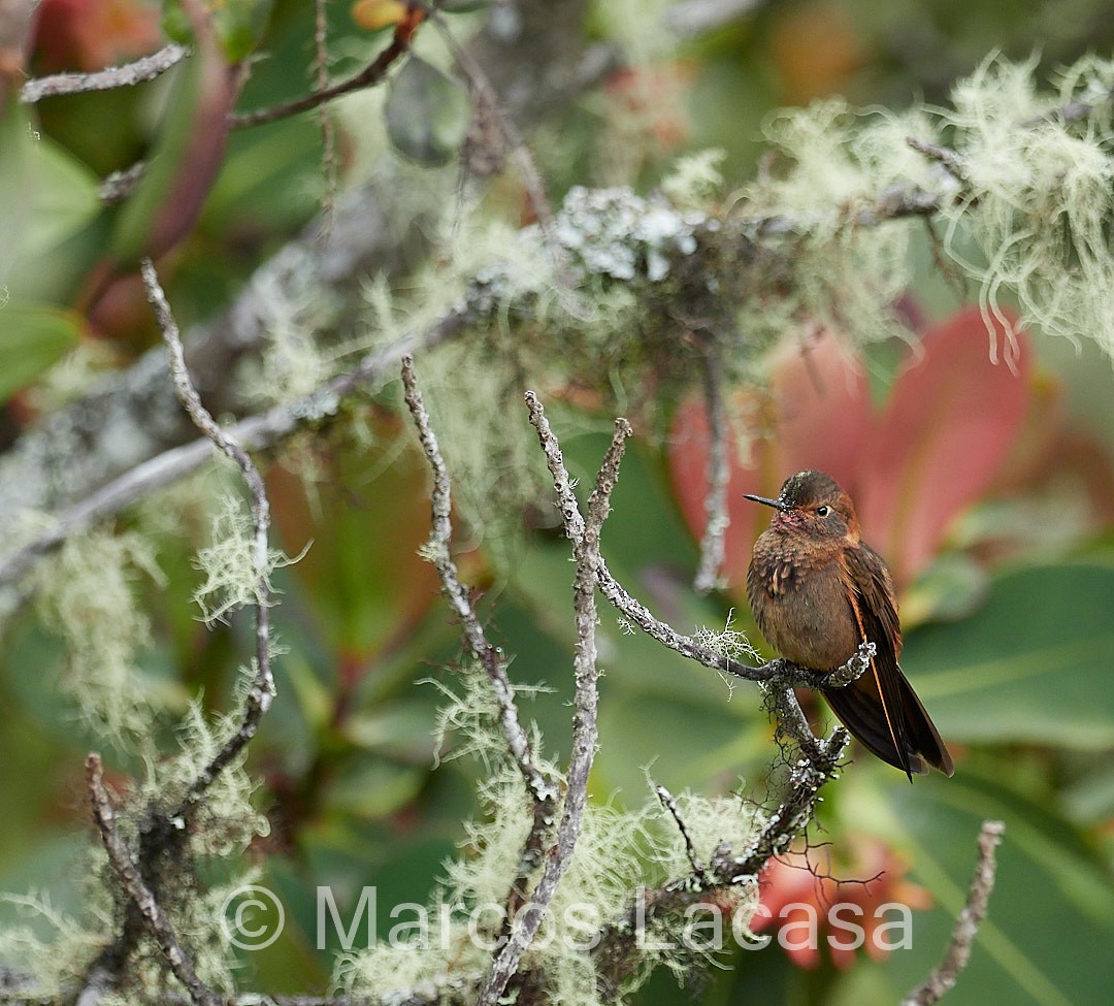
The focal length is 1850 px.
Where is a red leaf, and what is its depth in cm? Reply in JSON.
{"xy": [938, 442], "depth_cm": 76.4}
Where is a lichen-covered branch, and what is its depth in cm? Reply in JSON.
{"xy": [483, 645], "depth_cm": 55.7}
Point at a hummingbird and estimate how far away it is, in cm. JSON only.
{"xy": [838, 616], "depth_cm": 55.3}
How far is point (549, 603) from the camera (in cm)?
77.5
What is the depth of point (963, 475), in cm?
77.4
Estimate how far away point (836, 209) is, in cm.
73.1
